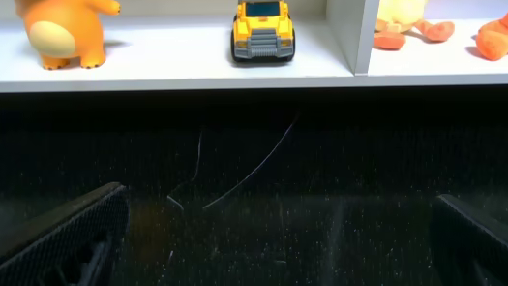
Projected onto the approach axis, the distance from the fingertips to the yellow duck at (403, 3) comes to 29 cm.
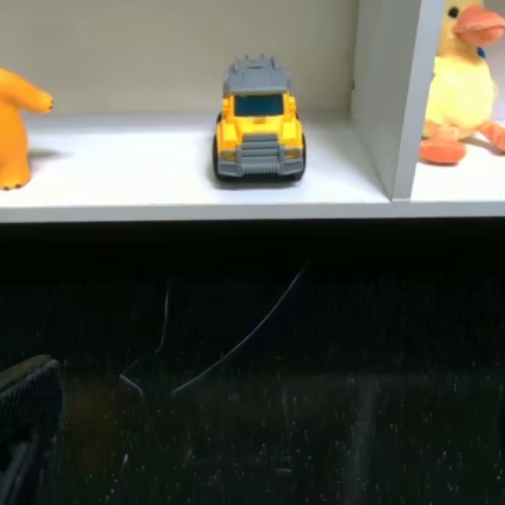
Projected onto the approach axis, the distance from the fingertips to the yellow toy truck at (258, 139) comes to 22 cm.
